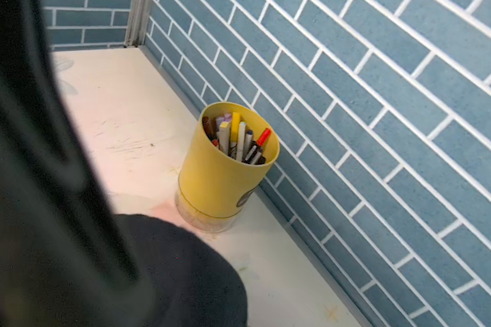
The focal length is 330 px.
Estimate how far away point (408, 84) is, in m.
0.416
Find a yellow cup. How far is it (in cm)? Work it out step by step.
Location: (219, 182)
Endpoints: (190, 145), (253, 189)
Size in pixels = √((253 − 190)² + (189 − 145)²) = 77 px
Actual size ≈ 10.3 cm
Distance from the camera = focal length × actual size / size in pixels = 330 × 10.3 / 77 = 44.1 cm
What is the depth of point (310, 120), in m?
0.531
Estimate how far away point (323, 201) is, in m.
0.549
